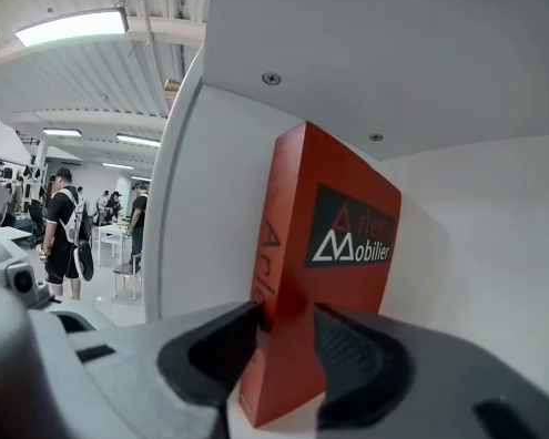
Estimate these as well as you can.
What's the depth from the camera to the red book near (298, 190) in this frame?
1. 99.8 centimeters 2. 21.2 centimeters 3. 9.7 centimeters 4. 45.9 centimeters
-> 3.
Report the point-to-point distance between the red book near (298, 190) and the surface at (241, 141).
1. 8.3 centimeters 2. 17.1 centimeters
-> 1.
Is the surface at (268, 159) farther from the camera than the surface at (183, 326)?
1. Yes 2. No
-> 1.
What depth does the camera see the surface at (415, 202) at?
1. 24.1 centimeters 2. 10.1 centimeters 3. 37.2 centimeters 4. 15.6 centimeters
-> 4.
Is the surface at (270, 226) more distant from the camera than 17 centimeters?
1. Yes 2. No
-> 2.
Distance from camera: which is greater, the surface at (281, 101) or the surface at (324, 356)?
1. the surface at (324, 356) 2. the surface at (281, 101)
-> 2.
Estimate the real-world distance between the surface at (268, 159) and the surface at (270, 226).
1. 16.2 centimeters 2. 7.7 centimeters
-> 2.
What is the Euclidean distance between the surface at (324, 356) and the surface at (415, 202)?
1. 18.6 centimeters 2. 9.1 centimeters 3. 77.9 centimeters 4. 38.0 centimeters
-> 1.
